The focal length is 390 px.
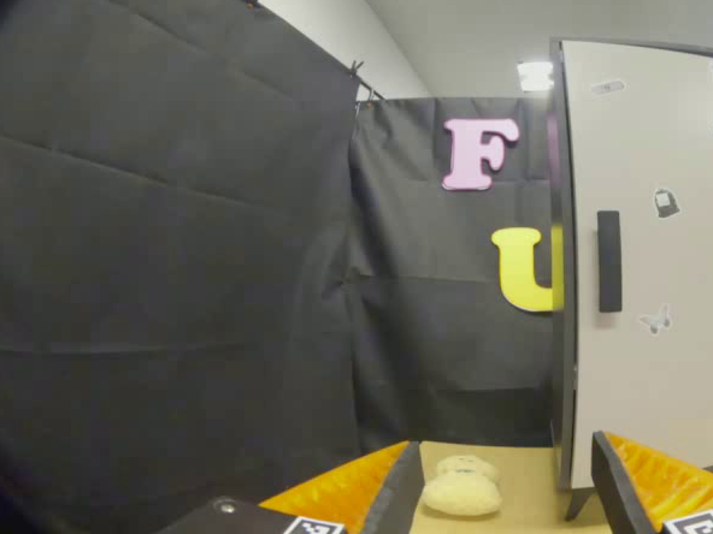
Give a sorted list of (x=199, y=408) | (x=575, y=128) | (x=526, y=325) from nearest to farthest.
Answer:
(x=575, y=128) < (x=199, y=408) < (x=526, y=325)

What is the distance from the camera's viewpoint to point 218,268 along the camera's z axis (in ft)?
3.184

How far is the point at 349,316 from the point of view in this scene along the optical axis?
4.432 feet

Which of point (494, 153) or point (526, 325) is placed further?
point (494, 153)

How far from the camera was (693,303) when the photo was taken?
1.319ft

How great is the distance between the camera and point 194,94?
896mm

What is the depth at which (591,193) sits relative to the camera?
48.6 cm

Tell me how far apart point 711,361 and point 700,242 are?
0.219 meters

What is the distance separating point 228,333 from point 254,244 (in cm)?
29.3

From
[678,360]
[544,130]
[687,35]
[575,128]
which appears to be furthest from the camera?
[687,35]

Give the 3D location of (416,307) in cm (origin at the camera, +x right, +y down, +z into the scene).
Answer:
(19.5, 15.3, 127.0)

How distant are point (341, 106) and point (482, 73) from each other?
2.638 m

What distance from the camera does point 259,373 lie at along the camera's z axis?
1.020m

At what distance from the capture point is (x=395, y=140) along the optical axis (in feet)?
5.052

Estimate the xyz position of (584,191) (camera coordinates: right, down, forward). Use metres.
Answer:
(0.336, -0.129, 0.491)

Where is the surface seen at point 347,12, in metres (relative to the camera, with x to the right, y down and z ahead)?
(-0.264, -2.100, 2.319)

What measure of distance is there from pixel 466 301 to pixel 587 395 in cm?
75.3

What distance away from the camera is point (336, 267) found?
1.368 metres

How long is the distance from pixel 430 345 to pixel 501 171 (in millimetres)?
807

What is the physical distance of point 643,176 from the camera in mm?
447

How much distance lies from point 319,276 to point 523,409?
0.825 metres

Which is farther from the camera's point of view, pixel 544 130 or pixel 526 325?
pixel 544 130
